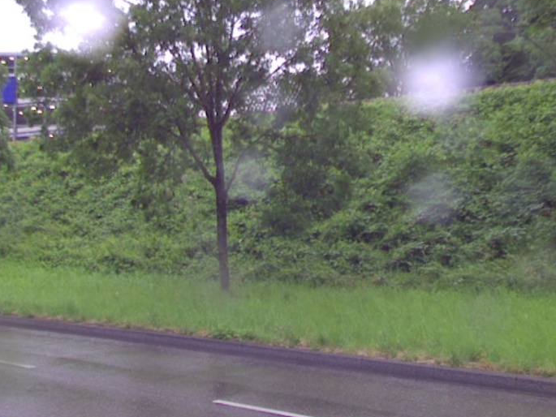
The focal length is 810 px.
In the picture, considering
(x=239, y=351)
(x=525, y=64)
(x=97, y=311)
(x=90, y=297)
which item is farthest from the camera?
(x=525, y=64)

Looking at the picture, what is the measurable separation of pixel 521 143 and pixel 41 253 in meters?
14.6

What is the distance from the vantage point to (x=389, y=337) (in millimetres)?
10943

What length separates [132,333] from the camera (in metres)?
13.1

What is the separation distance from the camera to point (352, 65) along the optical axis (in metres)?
17.4

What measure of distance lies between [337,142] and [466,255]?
5612mm

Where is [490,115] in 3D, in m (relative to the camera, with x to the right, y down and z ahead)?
(6.35, -2.72, 24.95)

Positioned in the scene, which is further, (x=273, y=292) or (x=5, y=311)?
(x=273, y=292)

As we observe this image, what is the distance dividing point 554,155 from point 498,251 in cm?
441

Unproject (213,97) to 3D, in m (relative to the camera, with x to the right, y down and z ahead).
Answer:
(-1.35, -2.19, 16.48)

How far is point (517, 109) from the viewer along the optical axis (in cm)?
2480

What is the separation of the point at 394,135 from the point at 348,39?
10.4 metres

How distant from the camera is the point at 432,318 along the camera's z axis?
39.8 feet

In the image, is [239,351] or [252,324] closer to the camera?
[239,351]

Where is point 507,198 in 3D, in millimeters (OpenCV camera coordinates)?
(5575, -231, 20286)

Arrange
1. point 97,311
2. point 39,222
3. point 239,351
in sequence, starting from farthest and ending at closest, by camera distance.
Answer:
point 39,222, point 97,311, point 239,351

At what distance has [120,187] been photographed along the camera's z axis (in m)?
30.9

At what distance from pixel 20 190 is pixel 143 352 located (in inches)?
1006

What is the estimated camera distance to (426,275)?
17869mm

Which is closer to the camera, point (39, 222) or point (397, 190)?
point (397, 190)

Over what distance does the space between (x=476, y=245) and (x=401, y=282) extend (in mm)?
2133

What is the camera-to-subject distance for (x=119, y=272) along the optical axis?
2287 cm

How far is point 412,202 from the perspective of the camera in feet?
71.9
